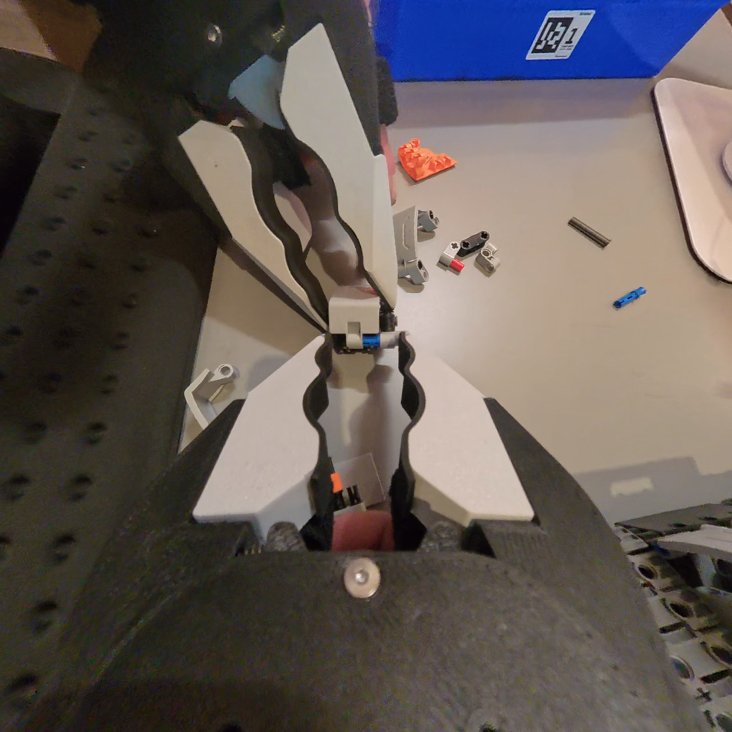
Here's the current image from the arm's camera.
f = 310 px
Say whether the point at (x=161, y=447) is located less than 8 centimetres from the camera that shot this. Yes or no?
No
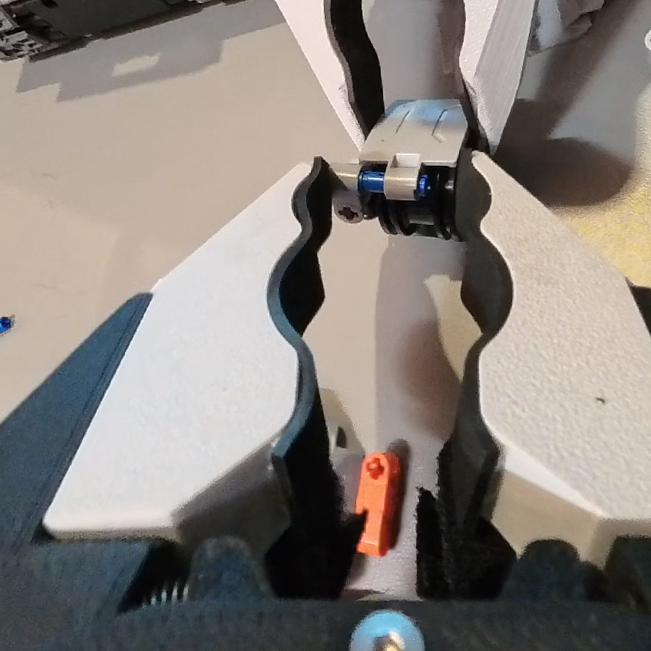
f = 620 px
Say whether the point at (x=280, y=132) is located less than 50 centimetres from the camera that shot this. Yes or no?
Yes
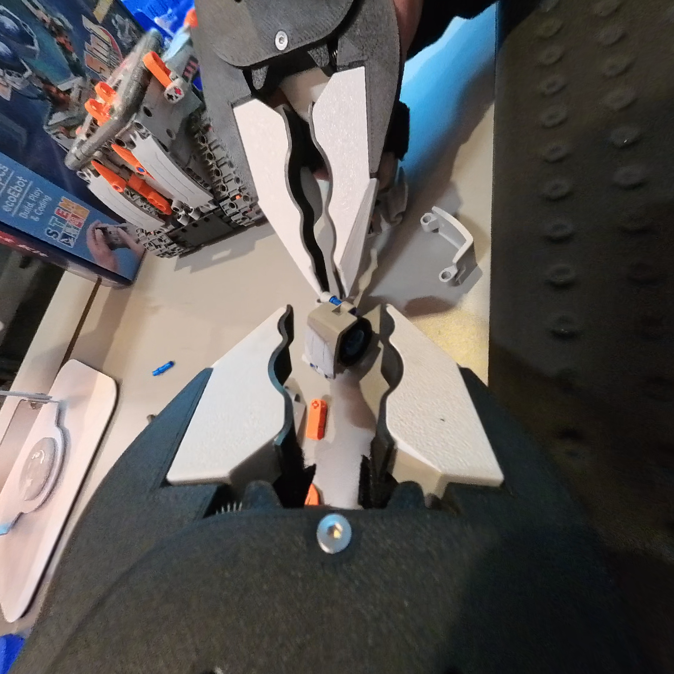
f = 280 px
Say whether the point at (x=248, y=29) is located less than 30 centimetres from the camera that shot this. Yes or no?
Yes
